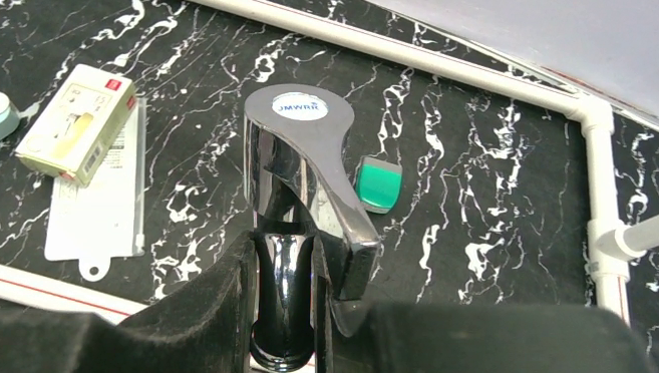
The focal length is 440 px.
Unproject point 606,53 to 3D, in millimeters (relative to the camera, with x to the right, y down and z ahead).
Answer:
(357, -172, 575)

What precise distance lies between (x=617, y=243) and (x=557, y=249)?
0.056 m

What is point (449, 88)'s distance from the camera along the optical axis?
0.552 meters

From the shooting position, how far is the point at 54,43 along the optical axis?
462 mm

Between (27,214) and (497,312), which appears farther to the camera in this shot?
(27,214)

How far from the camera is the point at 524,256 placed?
46.8cm

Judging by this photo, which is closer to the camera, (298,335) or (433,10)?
(298,335)

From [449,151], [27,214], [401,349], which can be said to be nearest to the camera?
[401,349]

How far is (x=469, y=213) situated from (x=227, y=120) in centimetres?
28.1

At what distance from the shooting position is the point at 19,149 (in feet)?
1.171

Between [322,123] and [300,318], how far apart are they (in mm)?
56

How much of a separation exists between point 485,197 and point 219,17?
0.380 m

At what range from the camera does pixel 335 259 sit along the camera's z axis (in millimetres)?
91

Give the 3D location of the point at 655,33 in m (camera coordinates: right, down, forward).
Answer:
(0.388, -0.183, 0.534)

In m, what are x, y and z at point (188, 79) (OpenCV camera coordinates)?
(-0.158, -0.119, 0.478)

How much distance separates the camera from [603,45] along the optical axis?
0.568 meters

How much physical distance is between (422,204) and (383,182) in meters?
0.055

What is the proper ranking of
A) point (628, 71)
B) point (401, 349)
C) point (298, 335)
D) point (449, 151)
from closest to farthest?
point (401, 349) < point (298, 335) < point (449, 151) < point (628, 71)

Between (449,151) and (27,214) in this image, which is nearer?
(27,214)

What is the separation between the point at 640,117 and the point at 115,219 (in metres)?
0.665

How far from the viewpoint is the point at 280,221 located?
12.2cm

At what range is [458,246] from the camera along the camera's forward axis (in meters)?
0.457

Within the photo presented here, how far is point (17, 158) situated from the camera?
1.307 feet
